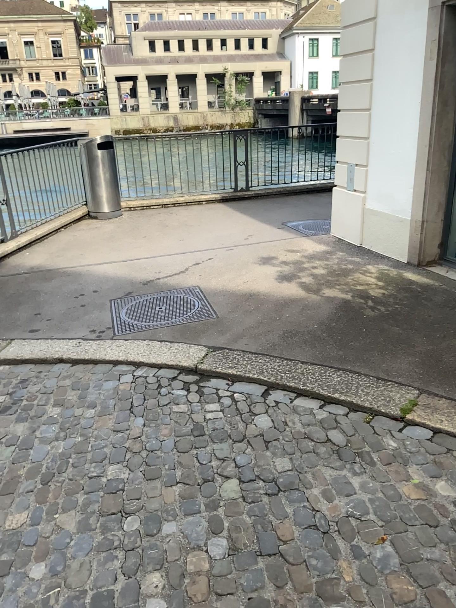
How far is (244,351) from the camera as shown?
3486mm

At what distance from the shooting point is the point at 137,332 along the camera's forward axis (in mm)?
3930

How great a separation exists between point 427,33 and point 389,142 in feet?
3.37

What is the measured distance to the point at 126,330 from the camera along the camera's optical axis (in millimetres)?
3980

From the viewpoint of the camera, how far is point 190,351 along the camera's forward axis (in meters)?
3.57

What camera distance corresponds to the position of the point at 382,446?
2449 mm

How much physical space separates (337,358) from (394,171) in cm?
244

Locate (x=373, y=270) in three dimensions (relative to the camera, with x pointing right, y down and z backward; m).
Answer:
(1.39, -0.25, -4.84)

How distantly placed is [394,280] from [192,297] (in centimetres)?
181

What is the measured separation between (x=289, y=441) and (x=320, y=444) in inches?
6.0

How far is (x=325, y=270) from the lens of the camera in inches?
194

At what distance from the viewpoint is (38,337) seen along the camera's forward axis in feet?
13.0

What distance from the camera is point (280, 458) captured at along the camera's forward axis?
243 centimetres

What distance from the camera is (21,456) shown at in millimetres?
2561

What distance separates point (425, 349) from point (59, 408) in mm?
2329

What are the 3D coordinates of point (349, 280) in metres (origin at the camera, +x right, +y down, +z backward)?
(1.12, -0.16, -4.64)

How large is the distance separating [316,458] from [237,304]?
6.61 feet

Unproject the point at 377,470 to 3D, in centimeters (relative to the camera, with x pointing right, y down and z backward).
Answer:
(68, 78, -228)
